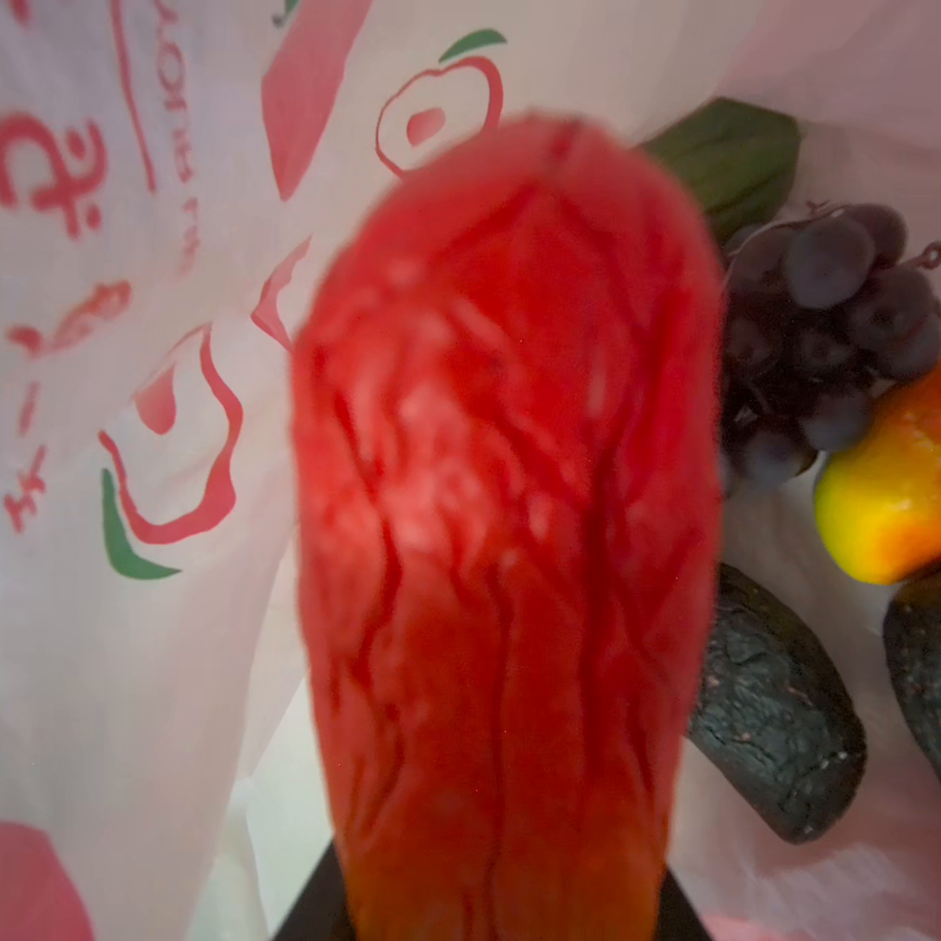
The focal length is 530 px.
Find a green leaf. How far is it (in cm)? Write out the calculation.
Position in the image: (729, 155)
Edges: (697, 108), (779, 210)
Span in the image = √((779 − 697)² + (210 − 108)²) = 131 px
Real span ≈ 4.1 cm
Depth = focal length × real span ÷ span in the image = 530 × 4.1 ÷ 131 = 16.6 cm
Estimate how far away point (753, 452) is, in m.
0.14
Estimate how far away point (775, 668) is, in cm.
14.7
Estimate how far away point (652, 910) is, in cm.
6.1
